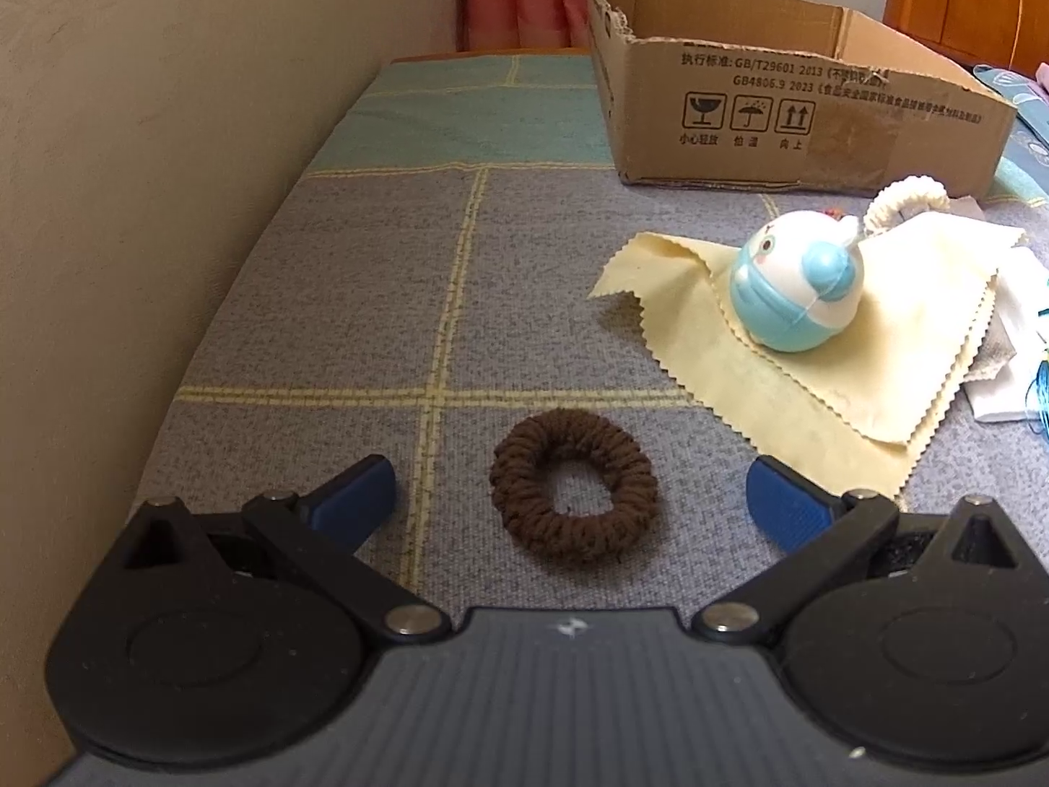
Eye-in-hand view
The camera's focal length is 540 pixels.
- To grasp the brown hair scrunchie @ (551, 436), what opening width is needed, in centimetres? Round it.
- Close to 4 centimetres.
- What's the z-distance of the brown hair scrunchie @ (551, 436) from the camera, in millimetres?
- Roughly 146 millimetres from the viewpoint.
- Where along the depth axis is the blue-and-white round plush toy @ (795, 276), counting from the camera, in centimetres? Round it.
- The blue-and-white round plush toy @ (795, 276) sits about 15 centimetres away.
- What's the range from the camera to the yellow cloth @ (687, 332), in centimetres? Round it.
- Somewhere near 19 centimetres.
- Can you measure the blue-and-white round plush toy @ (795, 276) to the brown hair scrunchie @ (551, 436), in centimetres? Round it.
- Looks like 9 centimetres.
